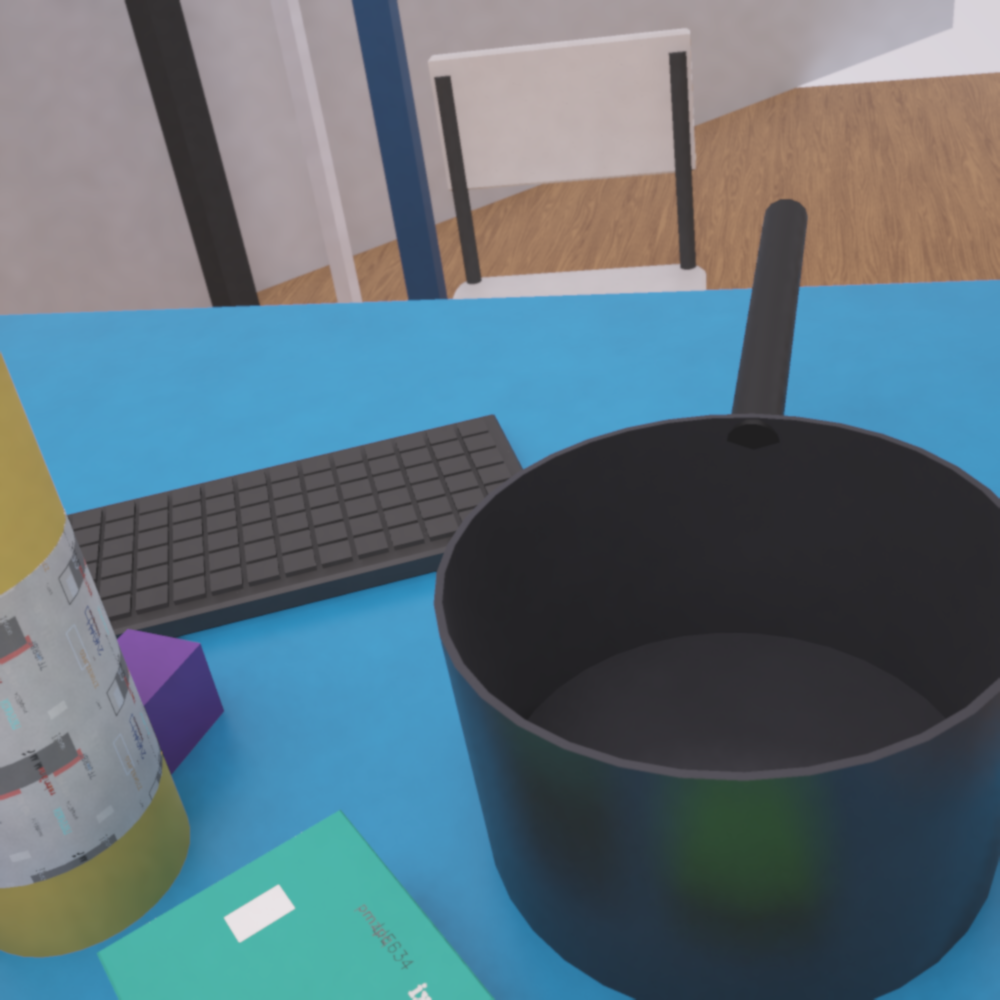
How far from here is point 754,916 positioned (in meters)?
0.351

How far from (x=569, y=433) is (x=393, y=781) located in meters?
0.286

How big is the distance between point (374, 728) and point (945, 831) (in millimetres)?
254

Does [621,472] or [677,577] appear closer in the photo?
[621,472]

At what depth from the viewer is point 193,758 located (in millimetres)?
521

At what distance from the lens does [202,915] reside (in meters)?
0.381

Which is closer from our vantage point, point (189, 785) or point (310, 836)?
point (310, 836)

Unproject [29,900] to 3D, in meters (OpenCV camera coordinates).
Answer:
(-0.169, 0.144, 0.424)

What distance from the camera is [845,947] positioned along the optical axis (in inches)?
14.29

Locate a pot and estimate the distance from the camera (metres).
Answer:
(736, 661), 0.521 metres

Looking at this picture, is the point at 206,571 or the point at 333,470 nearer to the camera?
the point at 206,571

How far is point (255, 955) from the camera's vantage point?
0.365m

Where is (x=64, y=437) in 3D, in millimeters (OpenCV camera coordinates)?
(-296, -42, 802)

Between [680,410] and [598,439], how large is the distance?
25.4cm

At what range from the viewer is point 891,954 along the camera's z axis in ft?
1.223

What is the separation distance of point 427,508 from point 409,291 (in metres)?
2.055

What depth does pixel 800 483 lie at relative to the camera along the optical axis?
0.485m

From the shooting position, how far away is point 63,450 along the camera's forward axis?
78.6cm
